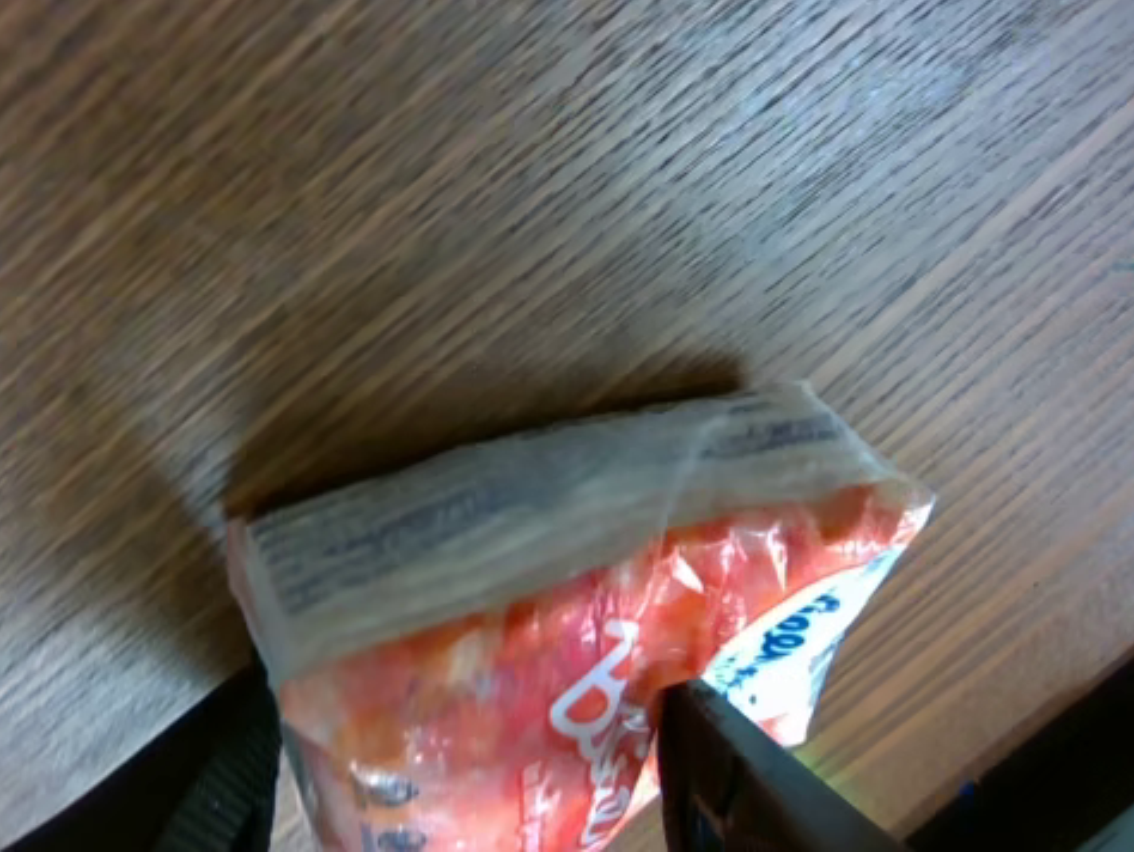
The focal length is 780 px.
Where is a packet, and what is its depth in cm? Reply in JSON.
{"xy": [606, 556], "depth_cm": 8.0}
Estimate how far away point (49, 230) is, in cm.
6.3
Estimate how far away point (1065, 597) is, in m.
0.194
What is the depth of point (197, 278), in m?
0.069
